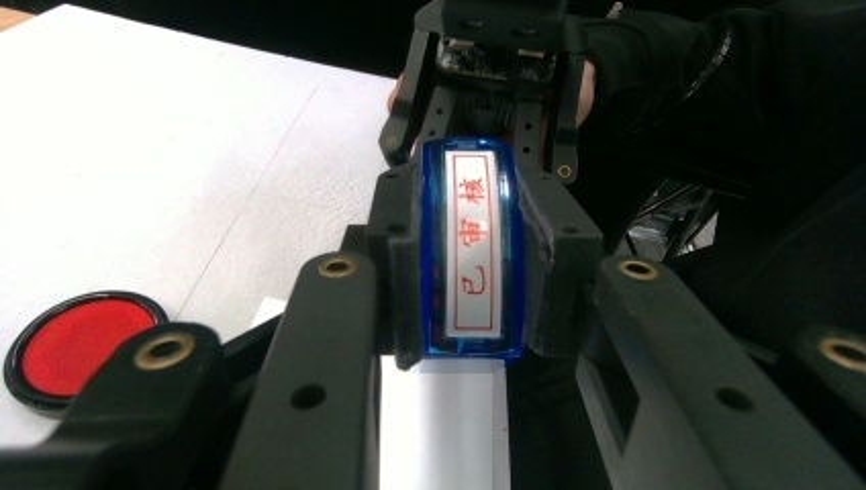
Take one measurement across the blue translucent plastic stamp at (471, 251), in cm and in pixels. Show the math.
Actual size ≈ 5.6 cm
Edge pixels: (471, 139), (471, 354)
Size in the image = 354 - 139 = 215 px
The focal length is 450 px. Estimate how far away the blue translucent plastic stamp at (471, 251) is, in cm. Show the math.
Depth = focal length · actual size / size in the image = 450 · 5.6 / 215 = 11.7 cm
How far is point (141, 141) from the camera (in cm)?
36.1
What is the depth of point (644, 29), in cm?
27.9
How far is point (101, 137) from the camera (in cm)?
35.3
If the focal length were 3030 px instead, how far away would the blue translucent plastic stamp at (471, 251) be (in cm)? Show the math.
Depth = focal length · actual size / size in the image = 3030 · 5.6 / 215 = 78.9 cm
